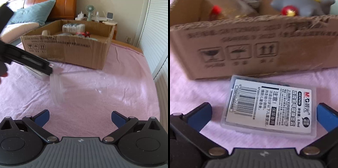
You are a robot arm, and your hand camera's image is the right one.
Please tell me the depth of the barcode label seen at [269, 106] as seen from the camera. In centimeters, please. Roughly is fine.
Roughly 14 centimeters.
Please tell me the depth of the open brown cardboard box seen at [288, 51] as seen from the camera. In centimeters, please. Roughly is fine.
Roughly 14 centimeters.
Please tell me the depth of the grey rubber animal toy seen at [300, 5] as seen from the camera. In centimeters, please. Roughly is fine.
Roughly 15 centimeters.
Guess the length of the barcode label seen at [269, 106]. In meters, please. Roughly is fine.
Around 0.08 meters long.
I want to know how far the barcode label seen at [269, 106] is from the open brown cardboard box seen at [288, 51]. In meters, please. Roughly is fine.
0.05 meters
